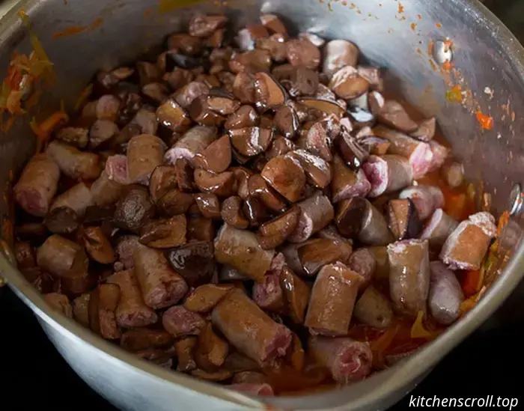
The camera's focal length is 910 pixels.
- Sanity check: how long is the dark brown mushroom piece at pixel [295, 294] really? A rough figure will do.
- Approximately 0.03 metres.
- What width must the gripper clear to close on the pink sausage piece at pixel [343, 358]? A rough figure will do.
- Approximately 0.02 metres.
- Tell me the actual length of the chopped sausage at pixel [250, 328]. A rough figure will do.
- Approximately 0.04 metres.
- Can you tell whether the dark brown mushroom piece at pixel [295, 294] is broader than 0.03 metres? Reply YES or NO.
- NO.
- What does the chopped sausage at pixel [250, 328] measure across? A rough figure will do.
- Approximately 0.02 metres.
